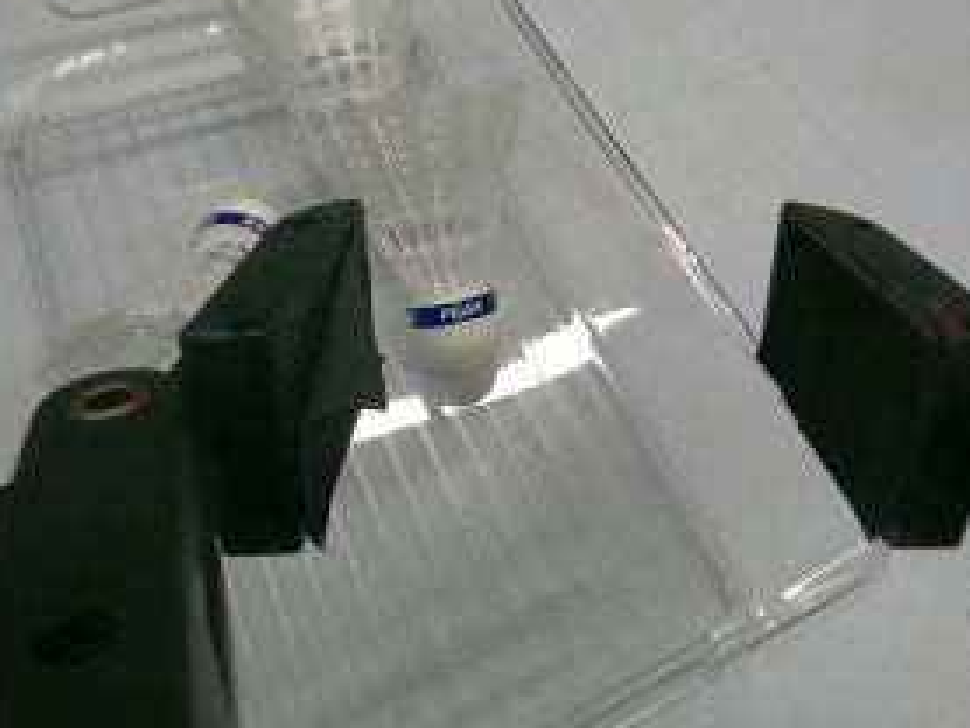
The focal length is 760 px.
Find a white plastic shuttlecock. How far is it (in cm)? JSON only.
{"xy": [316, 8], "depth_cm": 23.2}
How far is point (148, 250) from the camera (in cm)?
24.6
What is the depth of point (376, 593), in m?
0.200
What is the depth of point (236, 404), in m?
0.077
